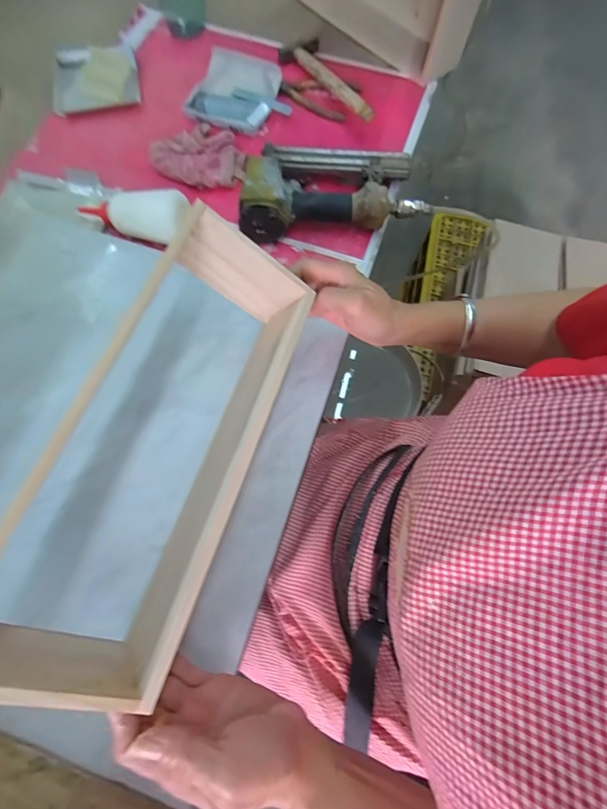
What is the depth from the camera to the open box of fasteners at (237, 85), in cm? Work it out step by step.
Opposite edges: (195, 86), (290, 114)
Real size parallel to the image plane ≈ 16.1 cm
Size in pixels = √((290 − 195)² + (114 − 86)²) = 99 px
Focal length ≈ 360 px
Distance from the camera = focal length × real size / size in pixels = 360 × 16.1 / 99 = 58.5 cm
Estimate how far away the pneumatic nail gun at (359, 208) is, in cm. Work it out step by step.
Opposite edges: (241, 231), (431, 207)
Real size parallel to the image plane ≈ 26.6 cm
Size in pixels = √((431 − 241)² + (231 − 207)²) = 192 px
Distance from the camera = focal length × real size / size in pixels = 360 × 26.6 / 192 = 49.9 cm
